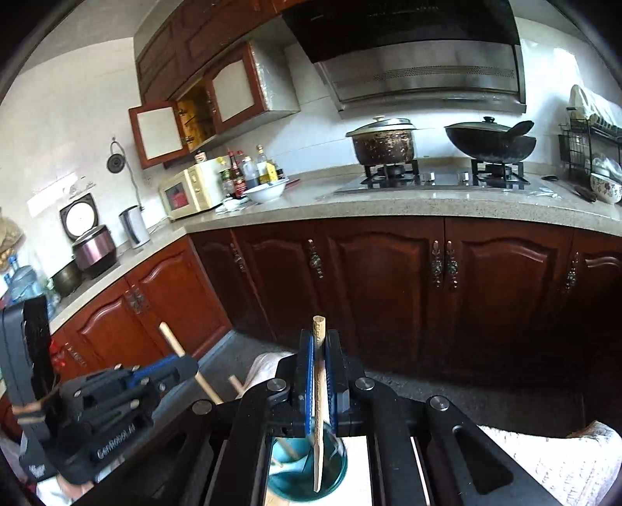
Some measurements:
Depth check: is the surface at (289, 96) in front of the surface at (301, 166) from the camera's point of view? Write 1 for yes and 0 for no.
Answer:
1
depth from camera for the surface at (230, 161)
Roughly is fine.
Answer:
About 114 centimetres from the camera.
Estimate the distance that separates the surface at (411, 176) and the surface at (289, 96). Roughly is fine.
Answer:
75 centimetres or so.
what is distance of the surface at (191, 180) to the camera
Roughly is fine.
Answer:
I'd estimate 118 centimetres.
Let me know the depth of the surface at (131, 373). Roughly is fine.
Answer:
Around 14 centimetres.
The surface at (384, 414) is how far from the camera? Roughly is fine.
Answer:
The surface at (384, 414) sits about 6 centimetres away.
